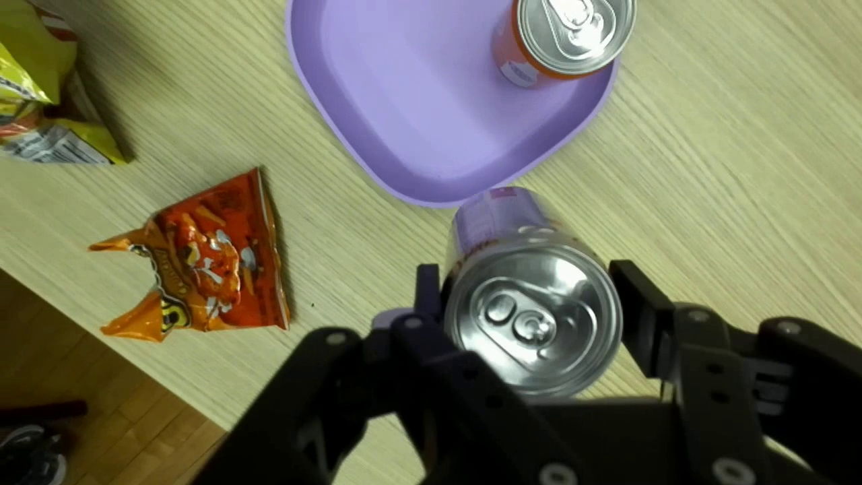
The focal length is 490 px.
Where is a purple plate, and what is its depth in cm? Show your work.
Pixel: (417, 93)
Opposite edges: (314, 104), (603, 104)
Span in pixels = 603 − 314 = 289 px
Actual span ≈ 18.4 cm
Depth = focal length × actual span / span in pixels = 490 × 18.4 / 289 = 31.2 cm
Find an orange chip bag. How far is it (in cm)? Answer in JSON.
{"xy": [222, 263], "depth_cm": 33.1}
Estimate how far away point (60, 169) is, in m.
0.362
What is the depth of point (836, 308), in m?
0.366
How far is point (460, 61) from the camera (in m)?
0.332
